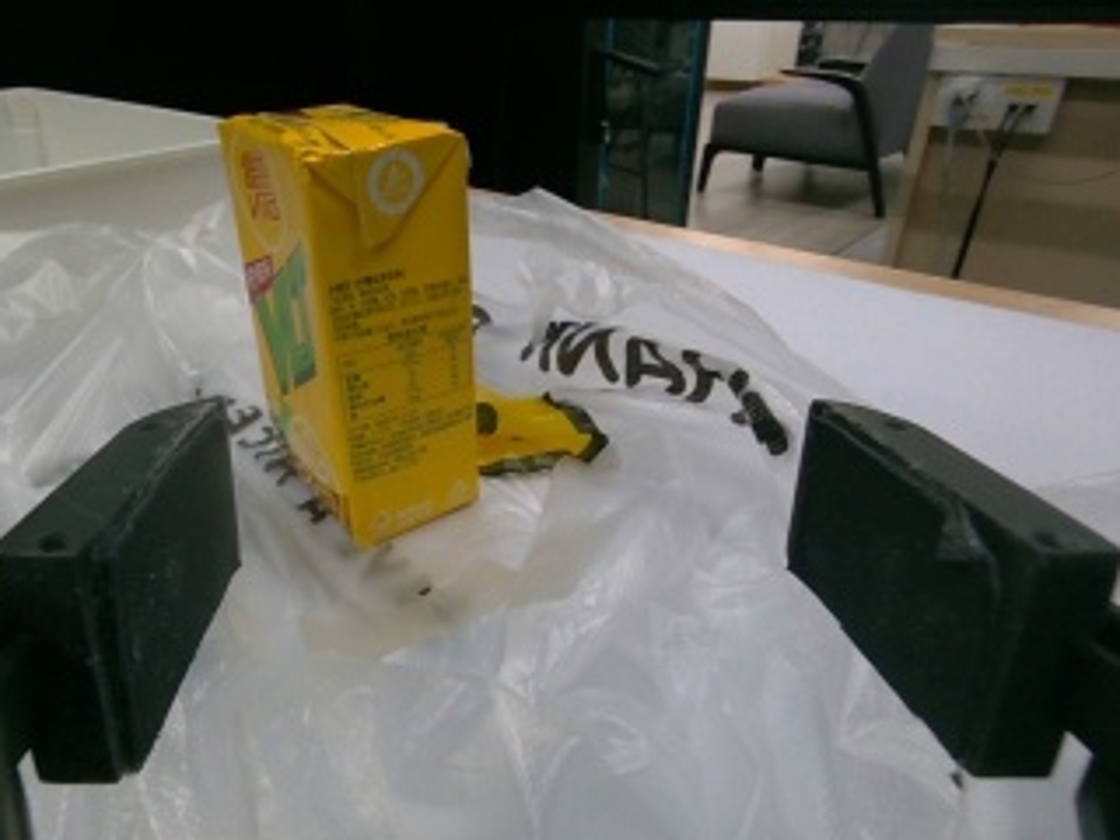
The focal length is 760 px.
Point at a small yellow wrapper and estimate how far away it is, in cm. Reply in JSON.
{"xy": [537, 432], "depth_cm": 24.9}
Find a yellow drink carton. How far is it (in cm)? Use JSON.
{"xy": [362, 299], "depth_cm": 18.1}
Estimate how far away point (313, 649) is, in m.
0.176
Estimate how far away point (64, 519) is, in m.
0.071
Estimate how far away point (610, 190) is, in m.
1.854
